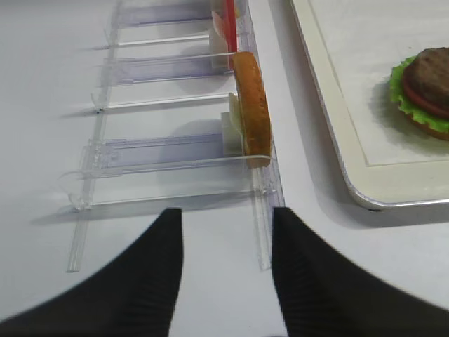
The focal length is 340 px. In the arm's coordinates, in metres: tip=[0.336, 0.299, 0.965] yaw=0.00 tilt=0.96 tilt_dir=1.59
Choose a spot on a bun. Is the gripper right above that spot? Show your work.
Bun: at (251, 105)
Going straight down, the gripper lands at: (232, 317)
Error right in the picture ≈ 0.019 m
Error up in the picture ≈ 0.140 m
Picture right, in the arm's axes = (cos(yaw), sin(yaw)) = (cos(0.00), sin(0.00)) = (1.000, 0.000)
Picture up, in the arm's axes = (-sin(yaw), cos(yaw)) = (0.000, 1.000)
Move = error right · picture right + error up · picture up = 0.019 · (1.000, 0.000) + 0.140 · (0.000, 1.000) = (0.019, 0.140) m
New position = tip + move = (0.336, 0.299) + (0.019, 0.140) = (0.355, 0.439) m
Length of the move = √(0.019² + 0.140²) = 0.141 m
Lined up (within 0.02 m)? 0.141 ≥ 0.02, so no
